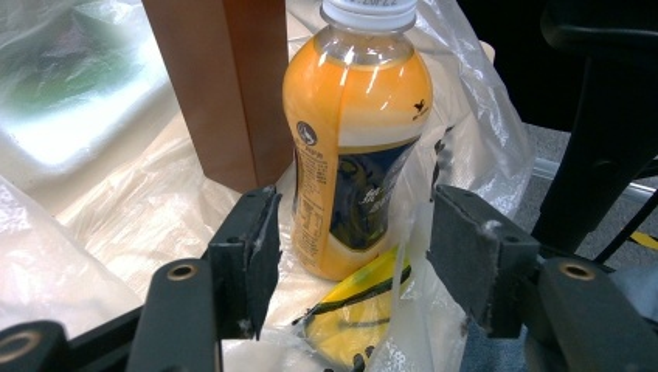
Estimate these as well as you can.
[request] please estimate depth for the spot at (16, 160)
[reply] 240 mm
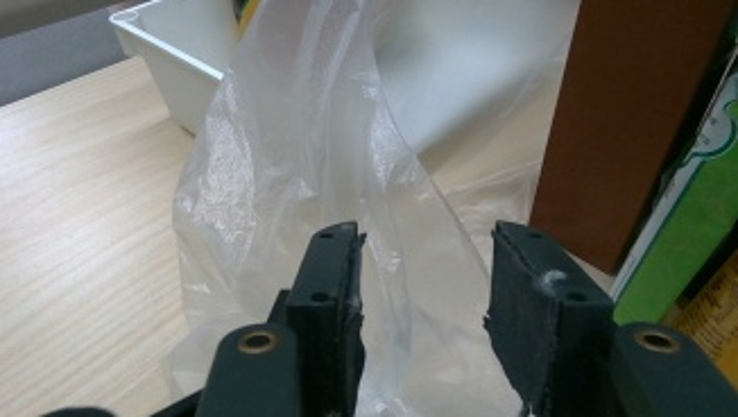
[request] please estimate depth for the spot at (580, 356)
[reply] 69 mm
